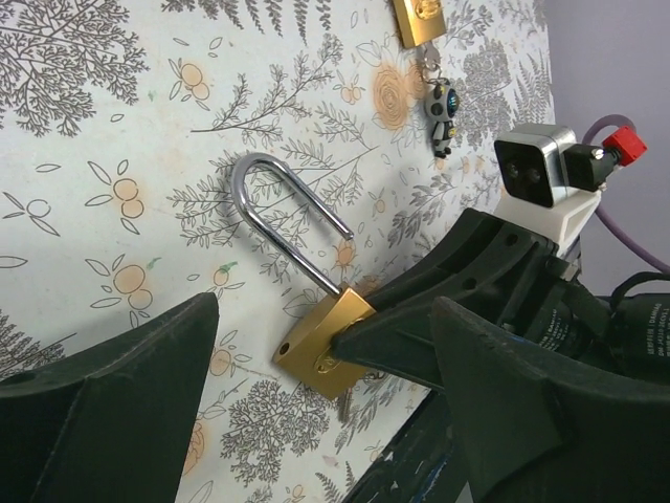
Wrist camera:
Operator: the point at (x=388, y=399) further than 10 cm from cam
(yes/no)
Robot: yes
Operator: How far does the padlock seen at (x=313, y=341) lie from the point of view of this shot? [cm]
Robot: 21.6 cm
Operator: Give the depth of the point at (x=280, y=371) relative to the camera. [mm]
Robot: 229 mm
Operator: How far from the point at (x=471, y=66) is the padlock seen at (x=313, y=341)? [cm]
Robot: 30.4 cm
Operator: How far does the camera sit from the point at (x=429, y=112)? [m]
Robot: 0.314 m
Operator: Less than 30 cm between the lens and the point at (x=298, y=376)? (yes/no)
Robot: yes
